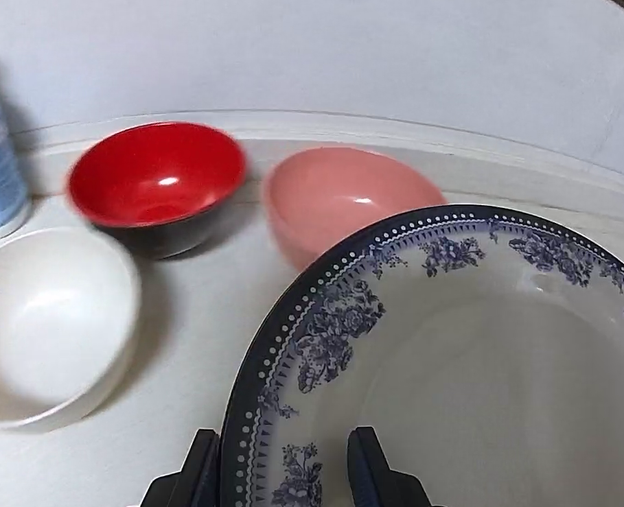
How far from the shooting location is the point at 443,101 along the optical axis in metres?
0.336

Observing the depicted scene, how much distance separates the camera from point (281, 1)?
261mm

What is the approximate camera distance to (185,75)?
29.1 cm

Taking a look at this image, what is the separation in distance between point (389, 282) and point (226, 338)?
126mm

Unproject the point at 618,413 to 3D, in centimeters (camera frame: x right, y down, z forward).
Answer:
(14.0, 6.3, 14.3)

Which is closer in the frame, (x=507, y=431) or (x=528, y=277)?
(x=507, y=431)

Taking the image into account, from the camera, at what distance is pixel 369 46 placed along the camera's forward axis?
11.64 inches

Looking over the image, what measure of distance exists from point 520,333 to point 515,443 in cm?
4.8

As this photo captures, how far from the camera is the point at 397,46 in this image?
297mm

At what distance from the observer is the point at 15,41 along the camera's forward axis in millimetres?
230

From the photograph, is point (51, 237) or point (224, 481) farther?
point (51, 237)

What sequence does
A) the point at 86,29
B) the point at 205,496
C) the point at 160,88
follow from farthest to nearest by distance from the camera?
the point at 160,88, the point at 86,29, the point at 205,496

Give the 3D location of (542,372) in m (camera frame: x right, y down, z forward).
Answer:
(0.098, 0.046, 0.154)

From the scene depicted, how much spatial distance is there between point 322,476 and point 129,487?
11.9cm

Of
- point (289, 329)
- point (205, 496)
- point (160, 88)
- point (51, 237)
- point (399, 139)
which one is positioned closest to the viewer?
point (205, 496)

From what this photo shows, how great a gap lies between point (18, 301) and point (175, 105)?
187mm

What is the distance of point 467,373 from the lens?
0.151 metres

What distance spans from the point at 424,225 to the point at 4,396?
23.4 centimetres

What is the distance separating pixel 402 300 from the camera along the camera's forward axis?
0.510ft

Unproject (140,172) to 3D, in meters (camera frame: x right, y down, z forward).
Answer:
(-0.125, -0.064, 0.292)

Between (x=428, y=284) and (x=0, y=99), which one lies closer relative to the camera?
(x=428, y=284)

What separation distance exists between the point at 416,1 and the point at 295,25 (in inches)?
3.58

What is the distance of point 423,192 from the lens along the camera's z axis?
29.6 centimetres
